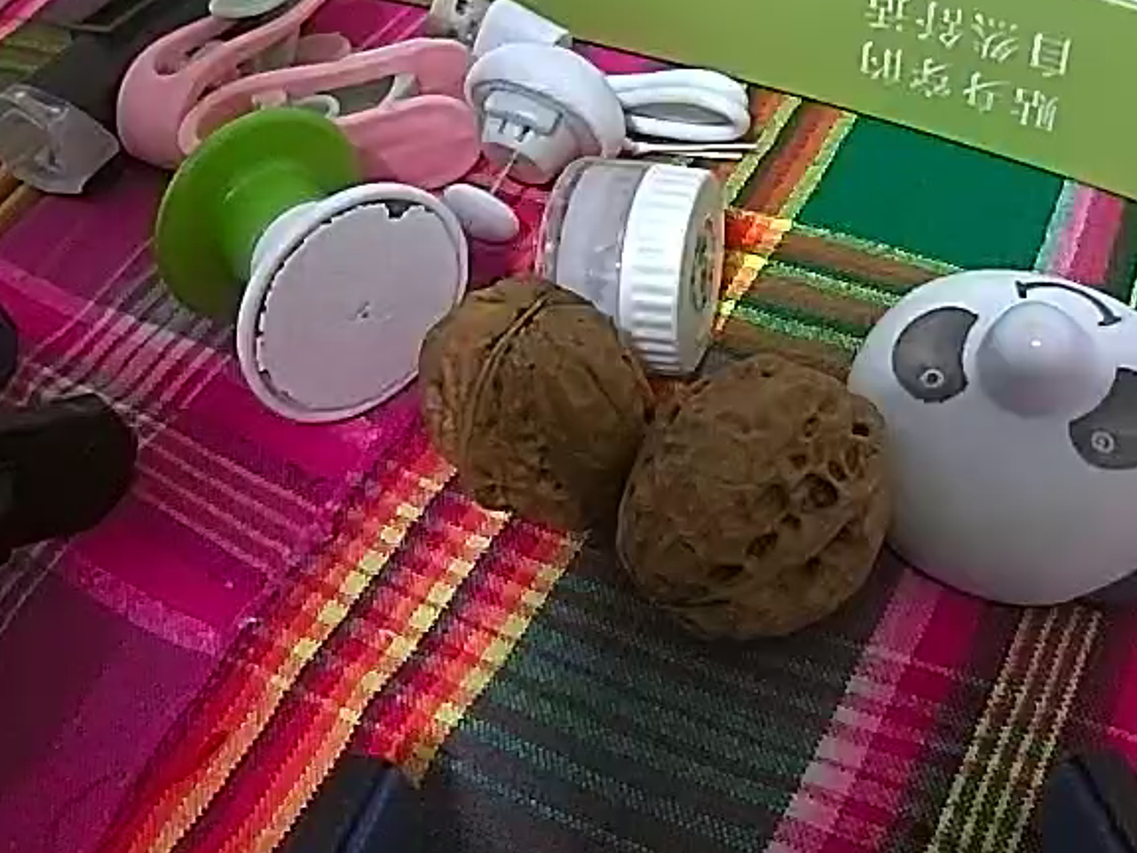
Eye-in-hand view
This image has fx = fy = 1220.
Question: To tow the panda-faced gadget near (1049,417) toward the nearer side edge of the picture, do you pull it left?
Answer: no

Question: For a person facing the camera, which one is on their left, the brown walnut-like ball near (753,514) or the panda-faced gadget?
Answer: the panda-faced gadget

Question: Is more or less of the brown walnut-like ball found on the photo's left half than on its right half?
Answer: less

